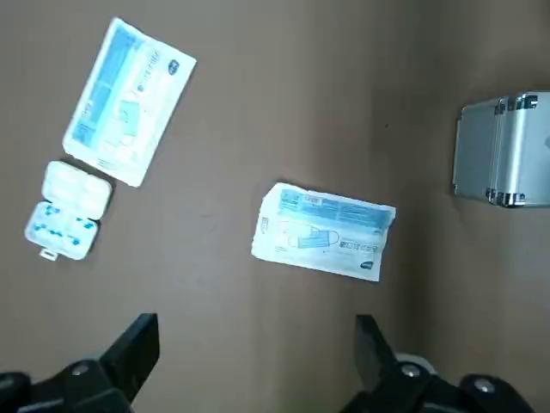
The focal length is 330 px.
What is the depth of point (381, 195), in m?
0.611
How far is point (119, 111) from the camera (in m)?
0.567
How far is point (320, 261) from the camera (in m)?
0.618
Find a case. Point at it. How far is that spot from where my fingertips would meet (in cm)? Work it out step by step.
Where the fingertips would meet: at (258, 319), depth ≈ 15.6 cm
Case: at (503, 132), depth ≈ 47.0 cm
Forward = object depth - fingertip depth = 47.0 - 15.6 = 31.4 cm
Right of the fingertips ≈ 33.1 cm
Down from the fingertips ≈ -16.2 cm
Distance = √(forward² + right² + down²) = √(31.4² + 33.1² + (-16.2)²) = 48.4 cm
